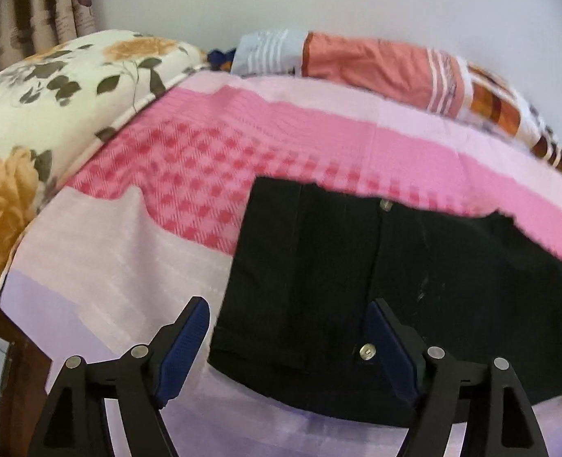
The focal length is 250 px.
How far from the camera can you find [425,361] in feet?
0.21

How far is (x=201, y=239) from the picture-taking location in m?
0.22

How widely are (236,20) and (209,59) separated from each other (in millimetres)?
177

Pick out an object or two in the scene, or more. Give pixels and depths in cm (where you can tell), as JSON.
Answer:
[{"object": "floral pillow", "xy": [41, 107]}, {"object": "metal button", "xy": [367, 350], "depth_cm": 14.3}]

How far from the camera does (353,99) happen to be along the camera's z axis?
1.352 feet

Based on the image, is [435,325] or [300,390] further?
[435,325]

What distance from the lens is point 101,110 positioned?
292 millimetres

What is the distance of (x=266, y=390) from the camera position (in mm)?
127

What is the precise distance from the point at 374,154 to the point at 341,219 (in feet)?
0.59

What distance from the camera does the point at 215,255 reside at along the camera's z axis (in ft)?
0.69

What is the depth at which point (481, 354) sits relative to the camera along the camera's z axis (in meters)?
0.14

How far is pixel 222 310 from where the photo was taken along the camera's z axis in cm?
14.5

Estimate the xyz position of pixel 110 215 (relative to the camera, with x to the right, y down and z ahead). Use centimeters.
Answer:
(-18.7, -1.5, 23.0)

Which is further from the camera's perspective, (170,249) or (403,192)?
(403,192)

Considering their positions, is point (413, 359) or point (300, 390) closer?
point (413, 359)

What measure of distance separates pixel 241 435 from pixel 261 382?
0.04 meters

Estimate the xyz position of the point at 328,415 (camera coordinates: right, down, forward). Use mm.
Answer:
(28, 112, 117)

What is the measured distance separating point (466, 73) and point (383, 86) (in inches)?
8.55
